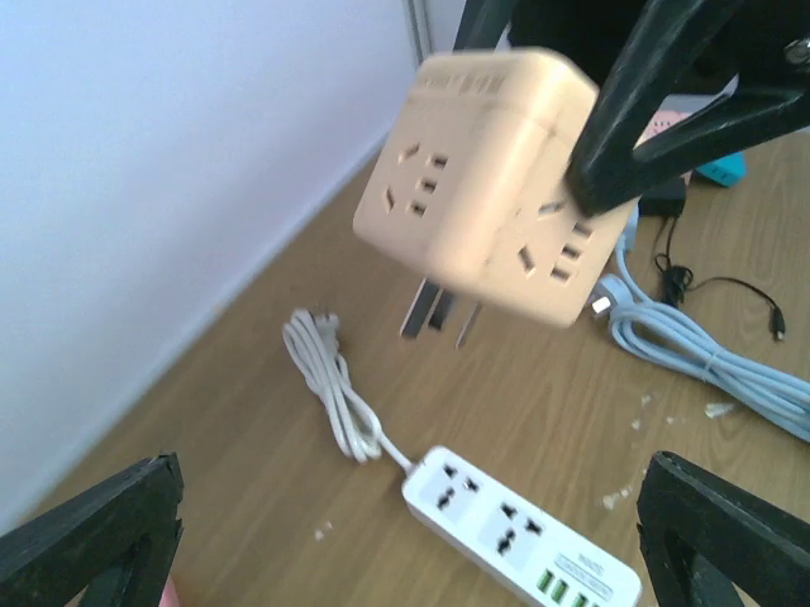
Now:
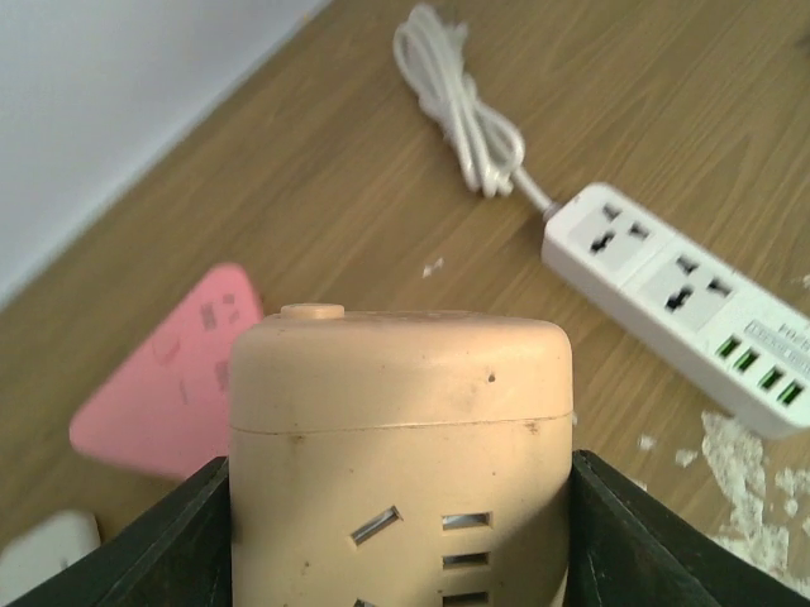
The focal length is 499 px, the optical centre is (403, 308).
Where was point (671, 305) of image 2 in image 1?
[501, 547]
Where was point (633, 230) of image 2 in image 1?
[469, 485]
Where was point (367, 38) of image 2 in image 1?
[265, 325]
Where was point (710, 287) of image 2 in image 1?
[527, 528]
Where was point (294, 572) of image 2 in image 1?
out of view
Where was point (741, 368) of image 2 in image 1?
[555, 599]
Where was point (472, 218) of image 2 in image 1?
[352, 480]
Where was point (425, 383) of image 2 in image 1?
out of view
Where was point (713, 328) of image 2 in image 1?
[532, 565]
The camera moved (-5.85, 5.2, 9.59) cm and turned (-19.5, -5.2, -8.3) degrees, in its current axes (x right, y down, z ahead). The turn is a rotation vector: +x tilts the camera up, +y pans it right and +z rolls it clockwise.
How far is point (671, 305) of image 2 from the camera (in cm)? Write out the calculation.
Match in image 1: (501, 547)
Lens distortion: small
Without the rotation = (501, 547) rotated by (19.5, 5.2, 8.3) degrees = (516, 378)
Shift in x = 516 - 671 = -155 px
Pixels from centre = 516 - 403 = 113 px
Depth = (focal length * move right - pixels from centre * move ahead) / shift = (499 * (-5.85) - 113 * 9.59) / (-155) = (-2919.15 - 1083.67) / (-155) = -4002.82 / (-155) = 25.8 cm
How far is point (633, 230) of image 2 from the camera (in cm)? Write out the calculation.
Match in image 1: (469, 485)
Lens distortion: small
Without the rotation = (469, 485) rotated by (19.5, 5.2, 8.3) degrees = (497, 320)
Shift in x = 497 - 633 = -136 px
Pixels from centre = 497 - 403 = 94 px
Depth = (focal length * move right - pixels from centre * move ahead) / shift = (499 * (-5.85) - 94 * 9.59) / (-136) = (-2919.15 - 901.46) / (-136) = -3820.61 / (-136) = 28.1 cm
